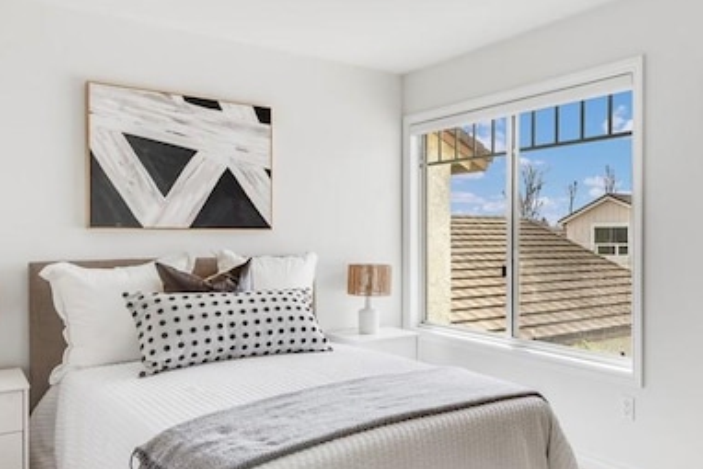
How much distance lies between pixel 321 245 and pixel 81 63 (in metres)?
1.64

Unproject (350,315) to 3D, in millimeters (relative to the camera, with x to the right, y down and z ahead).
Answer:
(3, 541, 4170)

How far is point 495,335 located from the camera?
3811mm

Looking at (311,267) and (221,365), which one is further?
(311,267)

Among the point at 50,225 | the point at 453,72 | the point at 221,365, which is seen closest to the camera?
the point at 221,365

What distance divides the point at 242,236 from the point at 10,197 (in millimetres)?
1162

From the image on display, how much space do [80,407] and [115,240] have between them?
3.46ft

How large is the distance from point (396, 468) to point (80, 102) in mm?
2498

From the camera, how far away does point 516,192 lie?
12.2ft

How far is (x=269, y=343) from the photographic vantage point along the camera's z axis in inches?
114

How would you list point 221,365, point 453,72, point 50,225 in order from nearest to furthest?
point 221,365, point 50,225, point 453,72

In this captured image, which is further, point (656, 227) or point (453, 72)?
point (453, 72)

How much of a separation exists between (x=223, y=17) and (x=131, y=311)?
1553 millimetres

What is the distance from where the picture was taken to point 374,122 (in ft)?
14.1

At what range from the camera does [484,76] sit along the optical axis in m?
3.74

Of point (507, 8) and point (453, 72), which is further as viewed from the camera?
point (453, 72)

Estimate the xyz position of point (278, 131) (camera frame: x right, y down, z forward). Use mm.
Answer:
(-430, -623, 3913)

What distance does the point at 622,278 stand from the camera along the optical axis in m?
3.03

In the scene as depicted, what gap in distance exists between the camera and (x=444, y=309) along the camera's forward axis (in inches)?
166

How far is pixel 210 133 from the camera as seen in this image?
3.65 meters

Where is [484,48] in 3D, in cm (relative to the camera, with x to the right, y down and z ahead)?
(80, -111, 374)

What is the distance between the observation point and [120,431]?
2153mm

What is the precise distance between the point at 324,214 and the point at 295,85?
0.81 m
